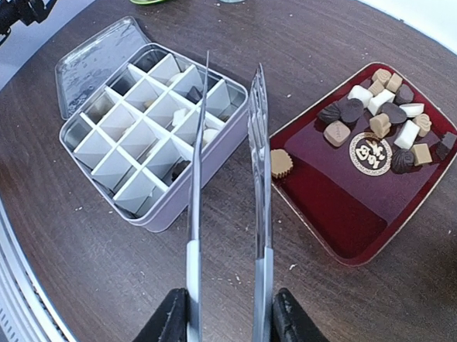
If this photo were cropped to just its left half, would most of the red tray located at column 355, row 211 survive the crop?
no
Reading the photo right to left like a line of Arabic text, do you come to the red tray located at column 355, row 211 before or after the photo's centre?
before
